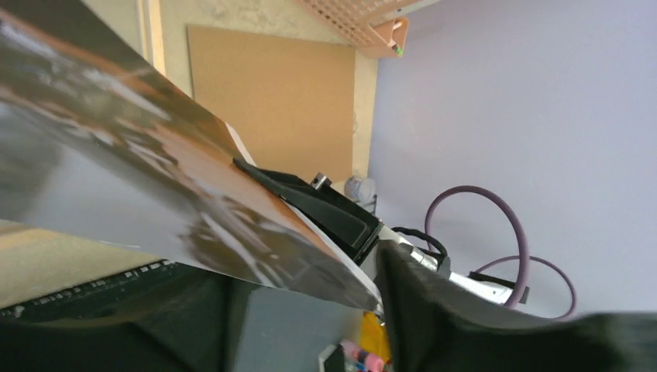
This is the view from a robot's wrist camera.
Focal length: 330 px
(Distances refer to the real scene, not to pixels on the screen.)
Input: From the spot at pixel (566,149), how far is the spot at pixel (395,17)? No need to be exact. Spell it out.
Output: four hundred thirty-eight millimetres
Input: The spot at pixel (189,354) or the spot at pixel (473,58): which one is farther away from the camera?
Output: the spot at pixel (473,58)
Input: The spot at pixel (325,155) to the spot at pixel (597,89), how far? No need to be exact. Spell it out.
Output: five hundred forty-five millimetres
